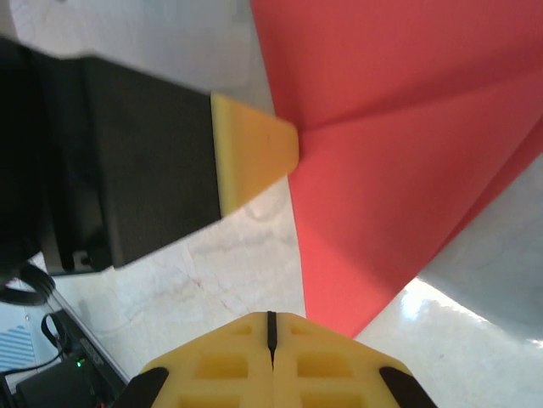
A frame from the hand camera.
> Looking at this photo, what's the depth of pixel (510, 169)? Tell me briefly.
About 8.3 centimetres from the camera.
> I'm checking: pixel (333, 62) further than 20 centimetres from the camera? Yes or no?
no
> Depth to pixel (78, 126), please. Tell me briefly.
Roughly 9.0 centimetres.
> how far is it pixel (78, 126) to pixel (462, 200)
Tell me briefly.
10.7 centimetres
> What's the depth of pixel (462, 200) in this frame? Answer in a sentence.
Pixel (462, 200) sits about 9.1 centimetres away.
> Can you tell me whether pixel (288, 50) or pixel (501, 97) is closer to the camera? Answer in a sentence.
The closer one is pixel (501, 97).
